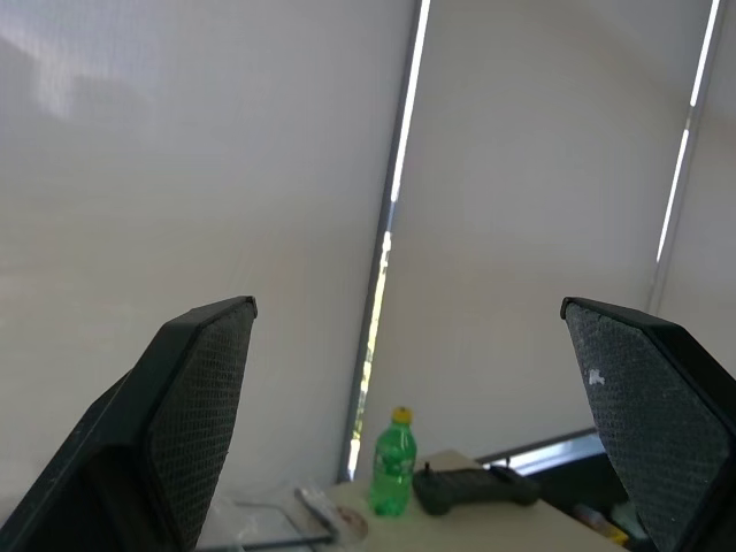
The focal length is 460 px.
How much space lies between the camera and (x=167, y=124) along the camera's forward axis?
1.889 feet

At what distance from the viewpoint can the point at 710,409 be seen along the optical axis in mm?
62

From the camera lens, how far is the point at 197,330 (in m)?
0.077

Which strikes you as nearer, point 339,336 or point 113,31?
point 113,31

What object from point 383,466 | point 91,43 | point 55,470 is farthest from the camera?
point 383,466

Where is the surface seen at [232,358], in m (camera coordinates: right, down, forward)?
(-0.027, 0.016, 0.092)

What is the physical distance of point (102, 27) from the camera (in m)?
0.515

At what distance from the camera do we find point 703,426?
63mm

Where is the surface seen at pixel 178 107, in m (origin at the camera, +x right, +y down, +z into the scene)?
(-0.242, -0.220, 0.580)

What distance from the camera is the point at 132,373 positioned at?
2.63 inches

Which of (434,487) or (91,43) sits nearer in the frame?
(91,43)

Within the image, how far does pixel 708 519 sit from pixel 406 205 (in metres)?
0.806

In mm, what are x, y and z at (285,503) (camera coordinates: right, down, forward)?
(-117, 327, 653)

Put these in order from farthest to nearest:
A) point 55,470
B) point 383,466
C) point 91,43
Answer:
point 383,466
point 91,43
point 55,470

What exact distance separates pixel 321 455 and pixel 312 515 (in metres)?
0.209

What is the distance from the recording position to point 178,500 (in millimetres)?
67

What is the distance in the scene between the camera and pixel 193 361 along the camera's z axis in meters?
0.072

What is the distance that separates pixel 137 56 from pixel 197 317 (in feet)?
1.928

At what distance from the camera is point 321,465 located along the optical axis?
0.843 meters

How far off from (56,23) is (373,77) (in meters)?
0.455

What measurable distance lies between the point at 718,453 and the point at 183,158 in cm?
63.5

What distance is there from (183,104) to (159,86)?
34 mm

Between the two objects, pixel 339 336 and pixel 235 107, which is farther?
pixel 339 336
